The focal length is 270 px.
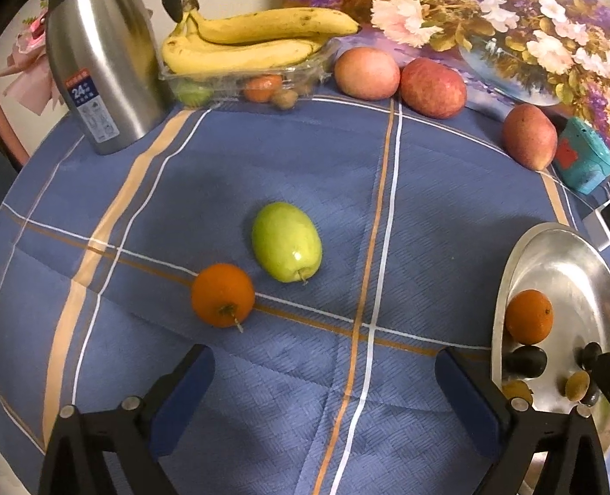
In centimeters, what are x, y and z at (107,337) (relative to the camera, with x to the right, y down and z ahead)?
(-14.5, 6.1, 14.5)

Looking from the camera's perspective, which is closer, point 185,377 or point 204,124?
point 185,377

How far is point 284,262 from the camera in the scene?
0.468 feet

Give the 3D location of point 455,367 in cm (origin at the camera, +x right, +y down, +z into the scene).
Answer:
(5.7, 4.5, 8.1)

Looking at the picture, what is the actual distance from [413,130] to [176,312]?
0.261m

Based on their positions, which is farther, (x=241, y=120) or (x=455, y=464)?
(x=241, y=120)

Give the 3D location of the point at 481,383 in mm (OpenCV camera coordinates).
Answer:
(60, 46, 67)

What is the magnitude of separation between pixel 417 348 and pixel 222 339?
119mm

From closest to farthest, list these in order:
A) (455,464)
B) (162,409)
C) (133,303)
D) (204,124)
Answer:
(162,409)
(455,464)
(133,303)
(204,124)

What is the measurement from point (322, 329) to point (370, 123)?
198 mm

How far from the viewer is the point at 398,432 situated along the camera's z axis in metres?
0.119

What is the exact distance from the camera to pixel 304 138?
0.225 metres

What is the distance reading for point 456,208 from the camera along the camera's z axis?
0.189 metres

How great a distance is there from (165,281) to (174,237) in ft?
0.113

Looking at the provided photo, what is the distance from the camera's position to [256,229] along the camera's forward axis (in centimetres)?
15.2

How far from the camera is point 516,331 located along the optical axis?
0.419ft

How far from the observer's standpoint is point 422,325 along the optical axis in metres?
0.149

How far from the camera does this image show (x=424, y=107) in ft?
0.784

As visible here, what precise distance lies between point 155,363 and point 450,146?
311 mm

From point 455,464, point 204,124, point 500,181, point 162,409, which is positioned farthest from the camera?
point 204,124

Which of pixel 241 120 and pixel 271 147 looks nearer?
pixel 271 147

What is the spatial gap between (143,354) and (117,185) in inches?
6.65

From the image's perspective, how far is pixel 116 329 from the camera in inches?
5.84
